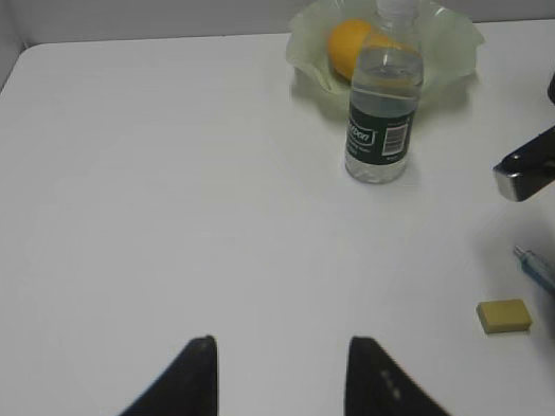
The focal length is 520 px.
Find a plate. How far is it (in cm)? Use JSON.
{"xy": [460, 43], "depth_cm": 57.9}
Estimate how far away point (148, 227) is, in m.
0.466
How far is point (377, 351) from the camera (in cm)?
10.8
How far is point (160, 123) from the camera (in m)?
0.566
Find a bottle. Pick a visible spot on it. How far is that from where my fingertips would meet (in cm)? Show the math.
Where the fingertips would meet: at (280, 390), depth ≈ 12.0 cm
Bottle: at (385, 101), depth ≈ 43.0 cm
Forward = object depth - fingertip depth = 43.0 - 12.0 = 31.0 cm
Right of the fingertips ≈ 9.3 cm
Down from the fingertips ≈ -14.6 cm
Straight-line distance = sqrt(forward^2 + right^2 + down^2) = sqrt(31.0^2 + 9.3^2 + (-14.6)^2) = 35.5 cm
